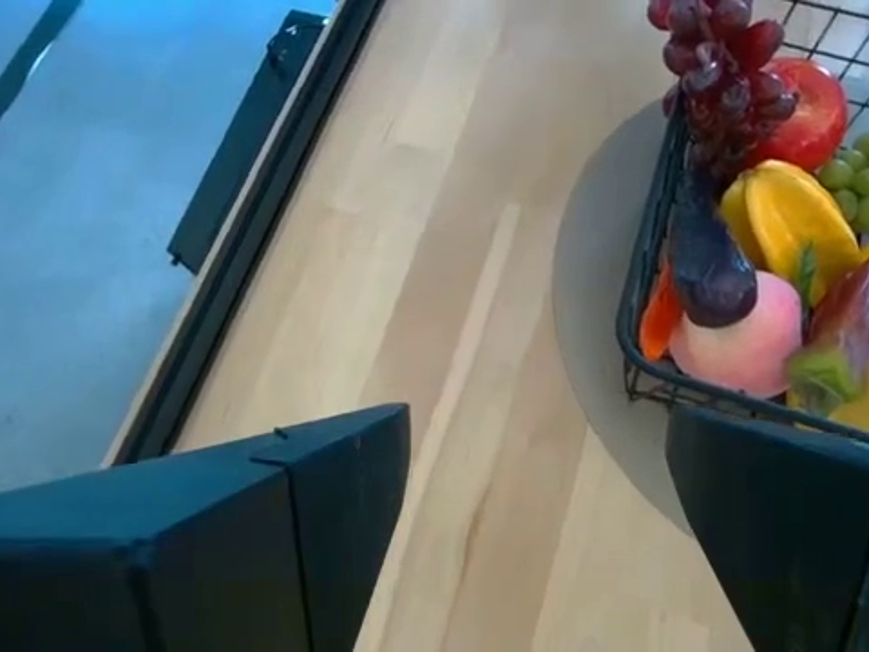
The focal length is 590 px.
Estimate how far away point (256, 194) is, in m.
0.402
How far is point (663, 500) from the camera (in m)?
0.350
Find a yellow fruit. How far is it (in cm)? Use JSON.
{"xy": [797, 220], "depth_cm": 34.2}
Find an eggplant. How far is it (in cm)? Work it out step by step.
Location: (716, 283)
Edges: (673, 264), (732, 237)
Size in pixels = √((732 − 673)² + (264 − 237)²) = 65 px
Actual size ≈ 3.3 cm
Depth = focal length × actual size / size in pixels = 590 × 3.3 / 65 = 30.0 cm
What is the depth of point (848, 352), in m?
0.285
